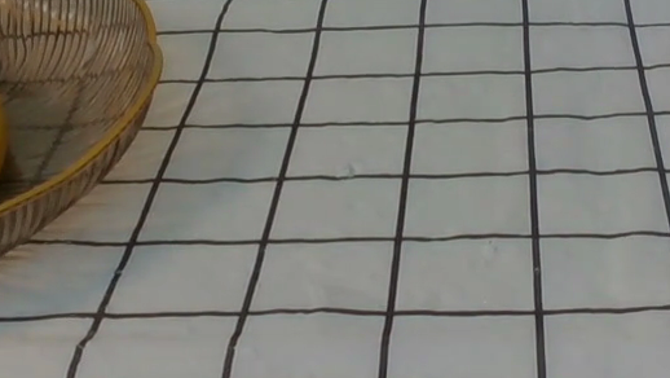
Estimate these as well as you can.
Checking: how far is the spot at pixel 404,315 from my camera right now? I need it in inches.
15.2 inches
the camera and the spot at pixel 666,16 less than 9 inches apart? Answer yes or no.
no
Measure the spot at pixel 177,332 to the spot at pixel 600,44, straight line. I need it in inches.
9.5 inches
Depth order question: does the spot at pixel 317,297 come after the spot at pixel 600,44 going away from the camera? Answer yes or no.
no
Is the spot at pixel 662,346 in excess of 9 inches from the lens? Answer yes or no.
yes
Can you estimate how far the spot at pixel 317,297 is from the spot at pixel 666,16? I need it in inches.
9.6 inches
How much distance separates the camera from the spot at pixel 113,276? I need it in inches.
16.4 inches
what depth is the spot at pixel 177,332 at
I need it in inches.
15.4 inches
